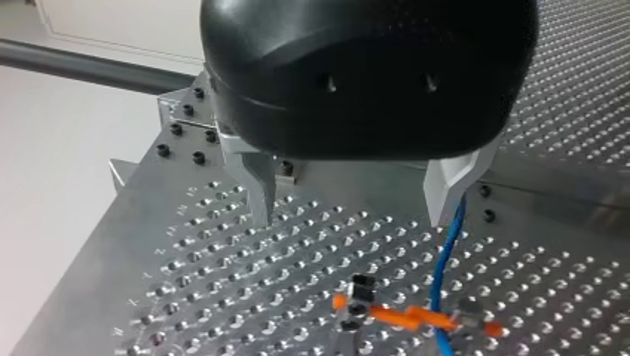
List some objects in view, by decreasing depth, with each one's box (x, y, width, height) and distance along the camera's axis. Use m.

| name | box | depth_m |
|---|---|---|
| black pipe | [0, 39, 195, 56] | 0.502 |
| black metal bolt | [171, 123, 12, 13] | 0.390 |
| black metal bolt | [205, 131, 13, 13] | 0.390 |
| black metal bolt | [156, 144, 15, 13] | 0.368 |
| black metal bolt | [281, 160, 13, 17] | 0.368 |
| black metal bolt | [193, 151, 12, 14] | 0.367 |
| black metal bolt | [348, 304, 19, 12] | 0.102 |

